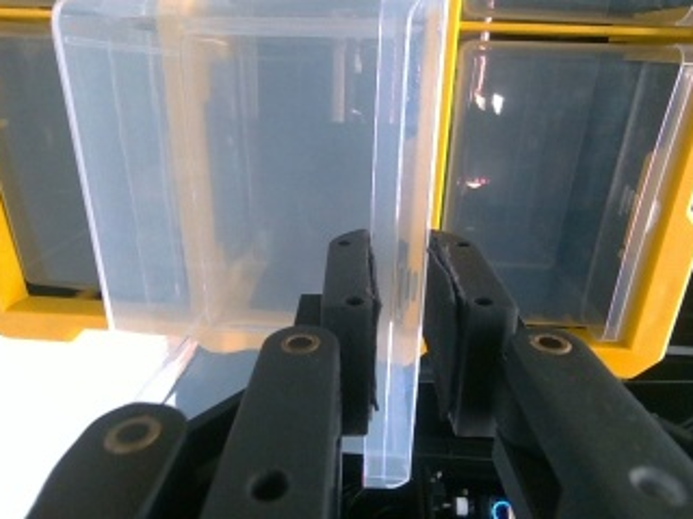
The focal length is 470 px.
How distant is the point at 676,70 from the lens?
160 mm

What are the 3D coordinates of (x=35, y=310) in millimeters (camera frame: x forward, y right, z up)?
(215, -140, -23)

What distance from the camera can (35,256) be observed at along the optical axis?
21.7cm

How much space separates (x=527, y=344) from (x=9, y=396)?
28.0 centimetres

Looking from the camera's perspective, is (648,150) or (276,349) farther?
(648,150)

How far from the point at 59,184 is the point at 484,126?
177 millimetres

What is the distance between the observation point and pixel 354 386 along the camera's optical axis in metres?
0.082

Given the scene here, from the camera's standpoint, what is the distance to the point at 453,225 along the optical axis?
19.4 centimetres

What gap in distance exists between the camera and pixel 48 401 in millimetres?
281

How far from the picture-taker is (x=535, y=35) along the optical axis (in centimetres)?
16.7

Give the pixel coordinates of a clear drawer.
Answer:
(230, 163)

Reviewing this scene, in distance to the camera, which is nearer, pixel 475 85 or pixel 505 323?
pixel 505 323

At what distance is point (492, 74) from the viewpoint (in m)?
0.170

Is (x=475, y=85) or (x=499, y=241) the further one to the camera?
(x=499, y=241)

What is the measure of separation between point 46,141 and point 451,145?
6.45 inches

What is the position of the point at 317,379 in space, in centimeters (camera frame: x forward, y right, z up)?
(6.5, -0.4, -1.7)

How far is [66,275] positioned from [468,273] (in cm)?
20.0

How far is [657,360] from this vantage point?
193mm
